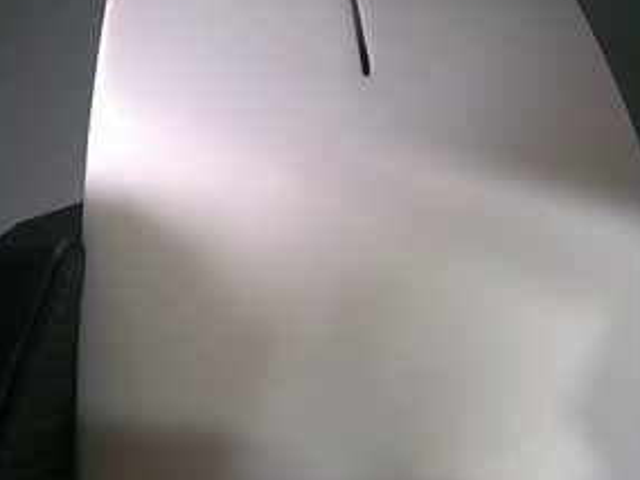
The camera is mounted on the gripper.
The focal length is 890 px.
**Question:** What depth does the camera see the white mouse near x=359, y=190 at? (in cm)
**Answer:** 8.0 cm

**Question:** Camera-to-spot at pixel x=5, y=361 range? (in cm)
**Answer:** 6.6 cm

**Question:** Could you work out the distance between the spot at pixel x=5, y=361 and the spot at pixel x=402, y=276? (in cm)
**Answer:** 3.3 cm

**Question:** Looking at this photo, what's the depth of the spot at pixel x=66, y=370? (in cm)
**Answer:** 7.5 cm

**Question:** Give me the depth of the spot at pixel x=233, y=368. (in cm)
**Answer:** 7.5 cm

